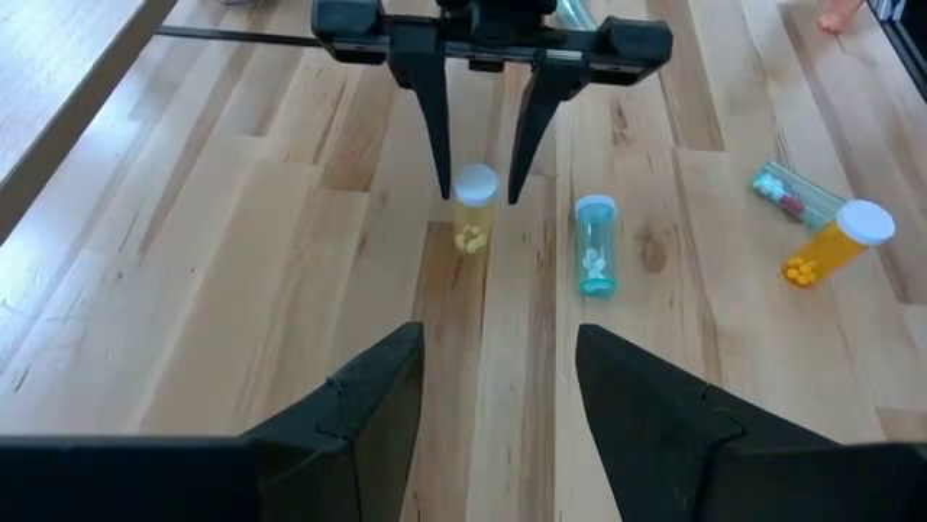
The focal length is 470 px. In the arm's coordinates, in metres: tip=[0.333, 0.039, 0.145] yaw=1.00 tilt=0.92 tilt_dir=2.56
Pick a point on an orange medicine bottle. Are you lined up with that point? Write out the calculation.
Orange medicine bottle: pixel (861, 229)
Where the gripper would land if lowered vertically: (483, 464)
Gap right in the picture ≈ 0.209 m
Gap up in the picture ≈ 0.110 m
Picture right, in the arm's axes = (cos(yaw), sin(yaw)) = (cos(1.00), sin(1.00)) = (0.540, 0.841)
Picture up, in the arm's axes = (-sin(yaw), cos(yaw)) = (-0.841, 0.540)
Move = gap right × picture right + gap up × picture up = 0.209 × (0.540, 0.841) + 0.110 × (-0.841, 0.540) = (0.020, 0.235) m
Target = tip + move = (0.333, 0.039) + (0.020, 0.235) = (0.353, 0.274) m
Length of the move = √(0.020² + 0.235²) = 0.236 m
Lined up (within 0.02 m)? 0.236 ≥ 0.02, so no
